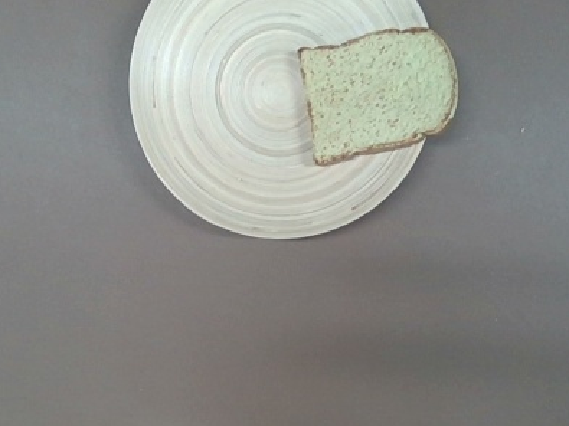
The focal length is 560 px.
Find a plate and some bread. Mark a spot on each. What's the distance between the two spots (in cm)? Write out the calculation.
Plate: pixel (216, 98), depth ≈ 57.9 cm
Bread: pixel (376, 94), depth ≈ 53.9 cm
Offset in the image plane ≈ 15.7 cm
Depth offset = 57.9 - 53.9 = 4.0 cm
Total distance = √(offset in the image plane² + depth offset²) = √(15.7² + 4.0²) = 16.2 cm
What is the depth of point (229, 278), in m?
0.622
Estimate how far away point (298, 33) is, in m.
0.568
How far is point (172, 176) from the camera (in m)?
0.576
